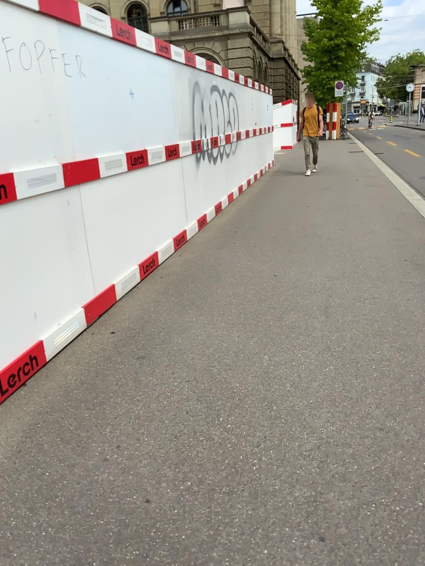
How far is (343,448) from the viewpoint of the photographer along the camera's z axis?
2.02 m

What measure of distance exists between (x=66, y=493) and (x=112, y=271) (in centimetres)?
211

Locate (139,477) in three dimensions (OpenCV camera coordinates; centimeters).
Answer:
(-30, 79, 189)

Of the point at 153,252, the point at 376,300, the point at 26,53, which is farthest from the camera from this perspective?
the point at 153,252

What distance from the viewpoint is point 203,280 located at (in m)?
4.16

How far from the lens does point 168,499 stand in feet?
5.82

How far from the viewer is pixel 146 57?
4305 mm

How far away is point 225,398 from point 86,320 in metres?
1.34

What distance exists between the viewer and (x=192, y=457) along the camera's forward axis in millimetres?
1993

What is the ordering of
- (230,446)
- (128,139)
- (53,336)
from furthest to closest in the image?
(128,139) > (53,336) > (230,446)

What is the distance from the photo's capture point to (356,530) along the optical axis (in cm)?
162

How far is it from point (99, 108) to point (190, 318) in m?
1.68

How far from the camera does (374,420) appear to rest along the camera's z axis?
2.20 meters

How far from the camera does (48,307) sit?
288 centimetres

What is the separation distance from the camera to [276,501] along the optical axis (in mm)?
1745

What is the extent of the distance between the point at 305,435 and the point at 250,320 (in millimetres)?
1293

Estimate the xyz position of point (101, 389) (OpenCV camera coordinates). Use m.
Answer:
(-0.60, 0.58, 2.53)

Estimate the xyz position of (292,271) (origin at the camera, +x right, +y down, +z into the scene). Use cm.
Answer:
(72, -9, 429)

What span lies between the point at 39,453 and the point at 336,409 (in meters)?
1.38

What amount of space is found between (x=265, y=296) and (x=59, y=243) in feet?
5.36

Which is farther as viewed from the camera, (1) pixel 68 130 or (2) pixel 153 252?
(2) pixel 153 252

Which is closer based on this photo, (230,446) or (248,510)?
(248,510)
